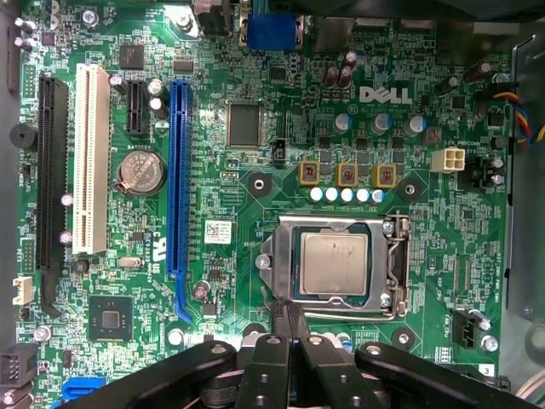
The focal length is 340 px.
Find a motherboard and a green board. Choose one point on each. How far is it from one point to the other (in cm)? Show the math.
Motherboard: pixel (210, 178), depth ≈ 16.7 cm
Green board: pixel (458, 223), depth ≈ 16.8 cm
Gap across the image ≈ 12.6 cm
Depth gap = 16.8 - 16.7 = 0.1 cm
Total distance = √(gap across the image² + depth gap²) = √(12.6² + 0.1²) = 12.6 cm
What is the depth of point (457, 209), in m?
0.17
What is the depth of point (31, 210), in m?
0.17
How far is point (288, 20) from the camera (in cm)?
14.9
